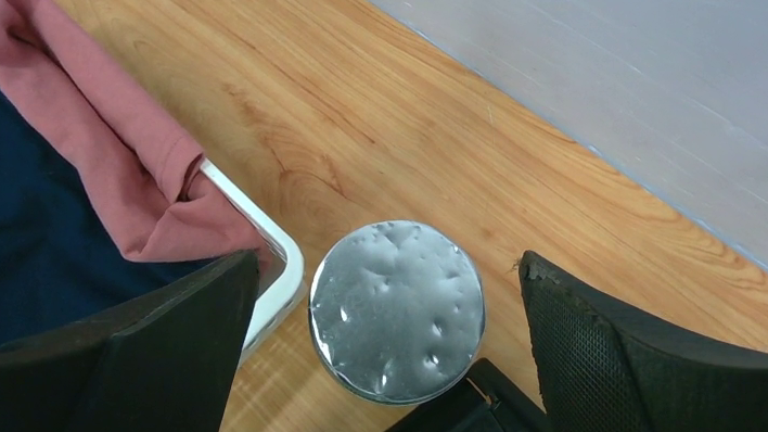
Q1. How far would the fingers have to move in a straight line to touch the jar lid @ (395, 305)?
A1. Looks like 15 mm.

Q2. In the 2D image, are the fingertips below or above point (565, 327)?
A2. In the 2D image, the fingertips are above point (565, 327).

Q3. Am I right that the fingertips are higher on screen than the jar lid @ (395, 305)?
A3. Yes.

